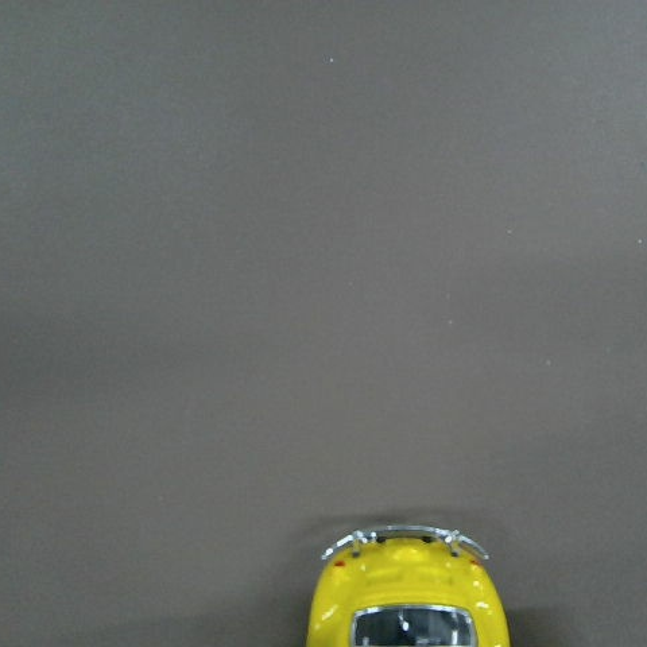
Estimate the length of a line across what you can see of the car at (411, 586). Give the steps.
Actual size ≈ 4.3 cm
Opposite edges: (317, 586), (492, 586)
Size in the image = 492 - 317 = 175 px
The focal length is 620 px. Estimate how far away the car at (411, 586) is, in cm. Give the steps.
Distance from the camera = focal length · actual size / size in the image = 620 · 4.3 / 175 = 15.2 cm
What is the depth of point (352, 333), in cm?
19.4
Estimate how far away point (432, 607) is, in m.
0.141
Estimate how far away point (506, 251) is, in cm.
20.9
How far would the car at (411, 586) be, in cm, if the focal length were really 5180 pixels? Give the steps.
Distance from the camera = focal length · actual size / size in the image = 5180 · 4.3 / 175 = 127.3 cm
